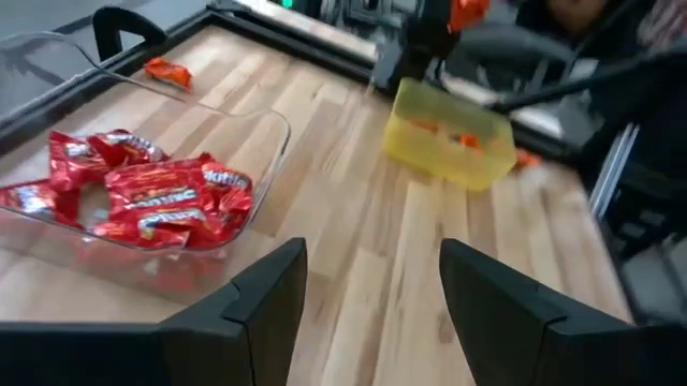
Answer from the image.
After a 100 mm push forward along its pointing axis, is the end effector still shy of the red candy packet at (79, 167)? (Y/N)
Y
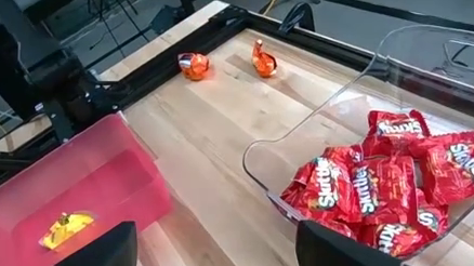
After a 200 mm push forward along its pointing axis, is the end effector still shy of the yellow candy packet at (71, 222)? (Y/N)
Y
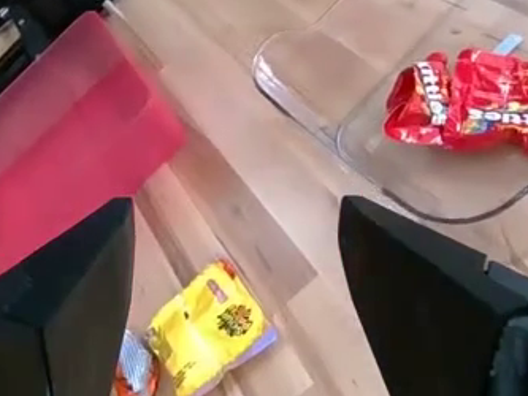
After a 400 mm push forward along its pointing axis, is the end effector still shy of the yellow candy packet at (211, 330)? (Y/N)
N
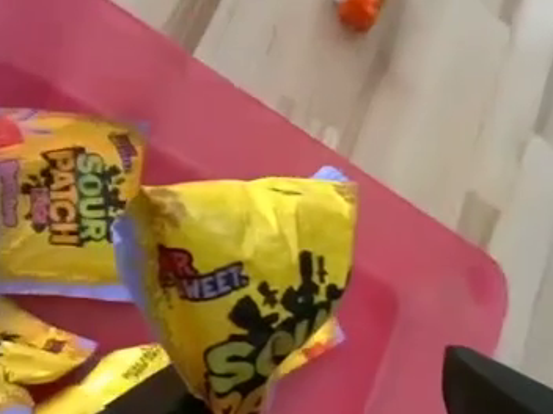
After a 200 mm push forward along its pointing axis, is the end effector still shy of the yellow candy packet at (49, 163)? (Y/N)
N
